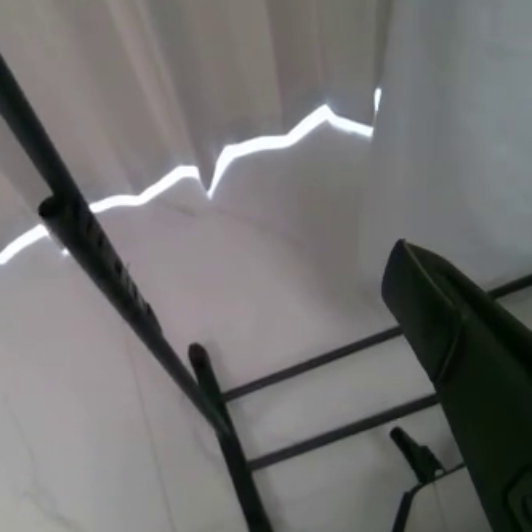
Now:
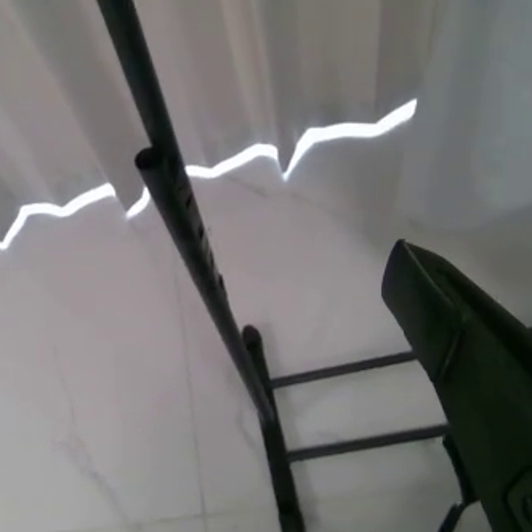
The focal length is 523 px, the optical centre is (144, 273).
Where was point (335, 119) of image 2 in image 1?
[250, 133]
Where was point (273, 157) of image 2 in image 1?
[195, 178]
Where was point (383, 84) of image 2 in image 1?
[286, 97]
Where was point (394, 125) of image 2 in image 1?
[305, 134]
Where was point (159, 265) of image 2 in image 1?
[100, 297]
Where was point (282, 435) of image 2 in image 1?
[240, 446]
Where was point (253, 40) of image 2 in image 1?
[158, 71]
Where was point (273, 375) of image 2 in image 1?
[224, 389]
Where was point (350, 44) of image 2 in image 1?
[248, 64]
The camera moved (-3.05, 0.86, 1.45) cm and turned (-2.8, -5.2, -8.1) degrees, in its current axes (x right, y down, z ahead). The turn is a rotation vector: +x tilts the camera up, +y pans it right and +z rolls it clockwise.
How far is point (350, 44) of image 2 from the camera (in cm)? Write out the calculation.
Match in image 1: (248, 64)
Lens distortion: small
With the camera's turn undone = (248, 64) rotated by (2.8, 5.2, 8.1) degrees = (333, 49)
Shift in x = 333 - 350 = -17 px
Pixels from centre = 333 - 144 = 189 px
Depth = (focal length · move right - pixels from centre · move ahead) / shift = (523 · (-3.05) - 189 · 1.45) / (-17) = (-1595.15 - 274.05) / (-17) = -1869.2 / (-17) = 110.0 cm
